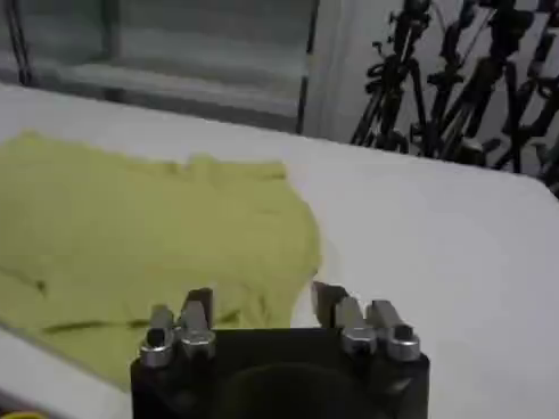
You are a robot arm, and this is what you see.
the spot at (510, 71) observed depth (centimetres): 113.1
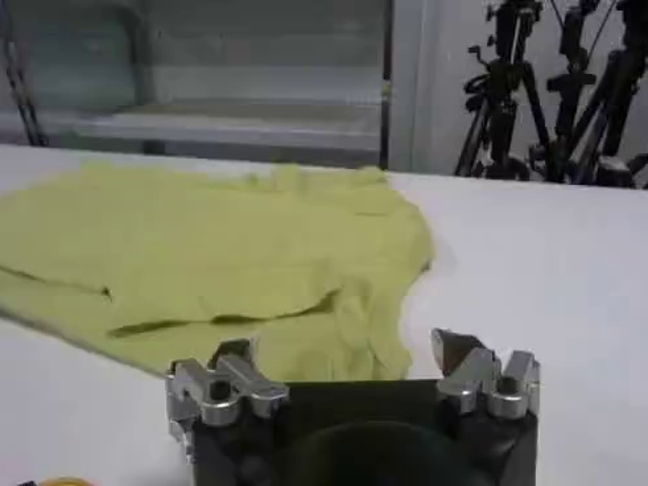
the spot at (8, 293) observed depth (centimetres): 33.7
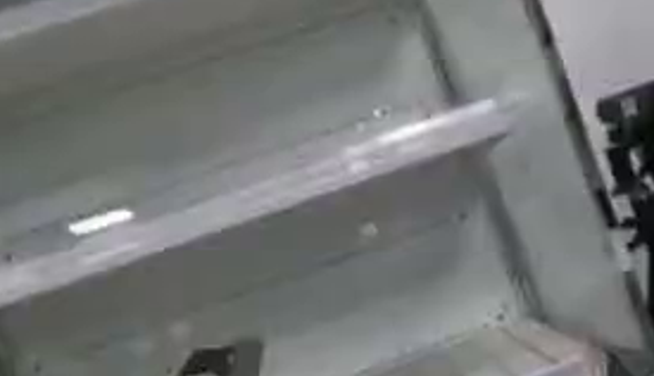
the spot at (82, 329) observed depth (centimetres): 138.1
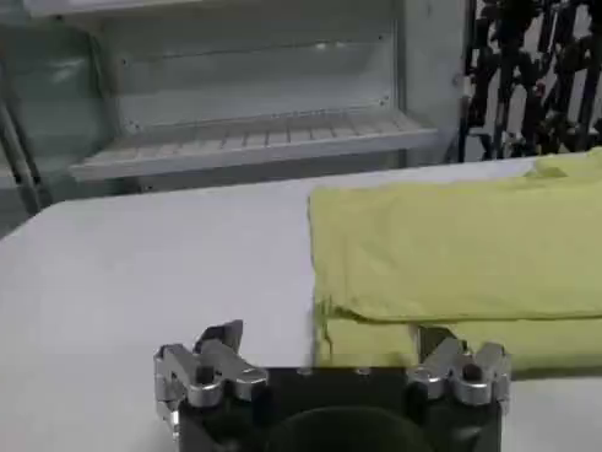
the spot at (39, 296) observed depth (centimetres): 33.9
